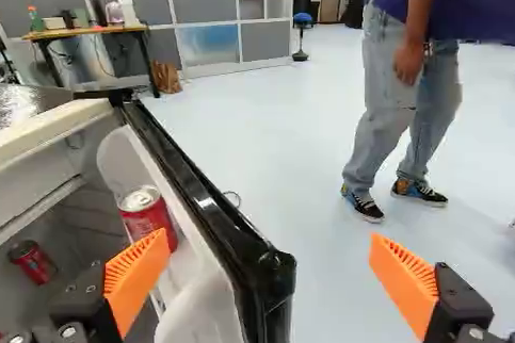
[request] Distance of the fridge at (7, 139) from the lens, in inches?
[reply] 12.7 inches
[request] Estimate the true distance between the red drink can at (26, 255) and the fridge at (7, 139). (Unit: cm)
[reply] 35.8 centimetres
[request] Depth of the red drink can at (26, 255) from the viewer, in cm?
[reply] 53.7 centimetres
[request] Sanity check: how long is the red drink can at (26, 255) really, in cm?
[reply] 10.7 centimetres
